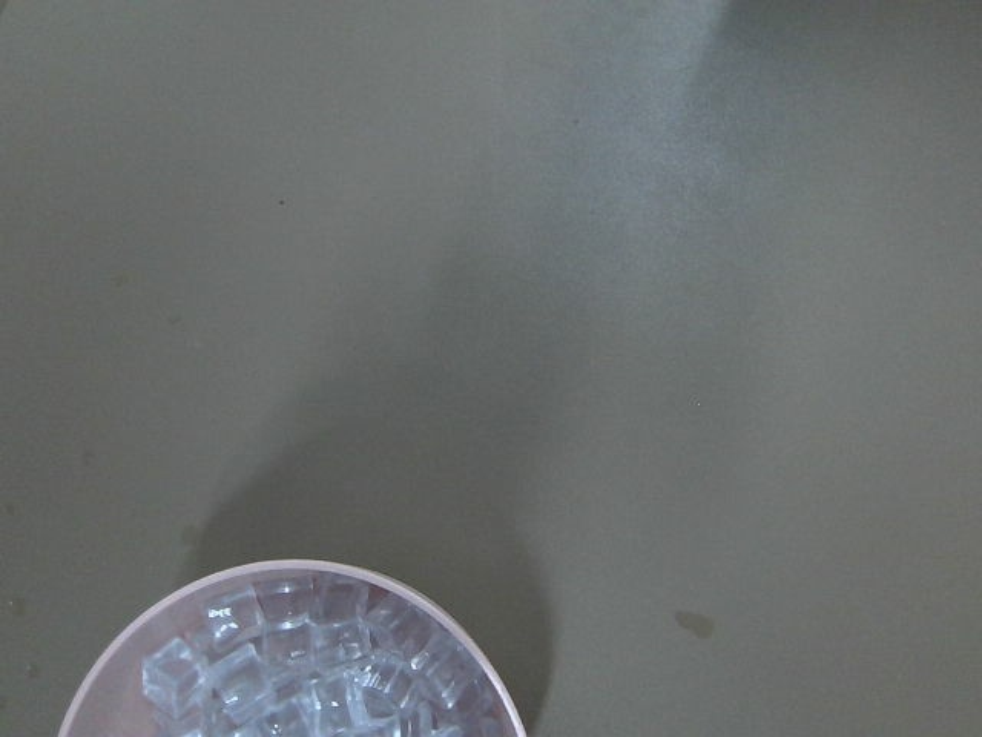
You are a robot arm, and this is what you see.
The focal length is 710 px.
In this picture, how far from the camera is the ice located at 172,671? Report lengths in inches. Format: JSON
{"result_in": 12.7}
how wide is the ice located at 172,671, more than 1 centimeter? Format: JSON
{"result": true}
